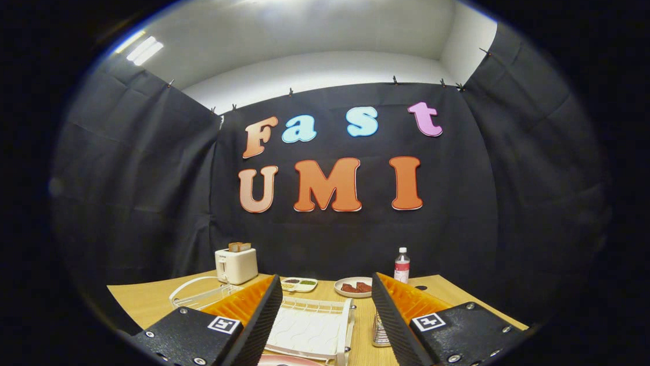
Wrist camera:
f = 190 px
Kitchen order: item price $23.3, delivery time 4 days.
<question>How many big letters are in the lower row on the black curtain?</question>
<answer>There are three letters in the lower row.</answer>
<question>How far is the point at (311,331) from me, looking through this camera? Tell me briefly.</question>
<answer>It's roughly 30.8 cm from the lens.</answer>
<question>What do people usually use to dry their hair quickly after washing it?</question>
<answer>A hair dryer</answer>
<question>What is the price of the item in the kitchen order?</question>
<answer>The item price is $23.3.</answer>
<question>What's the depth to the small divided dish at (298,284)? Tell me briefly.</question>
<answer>The depth is 65.1 cm.</answer>
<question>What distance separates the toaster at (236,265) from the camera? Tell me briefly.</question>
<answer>Around 60.4 cm.</answer>
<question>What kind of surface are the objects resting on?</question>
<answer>A light wooden table</answer>
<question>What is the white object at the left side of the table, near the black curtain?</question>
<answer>A toaster</answer>
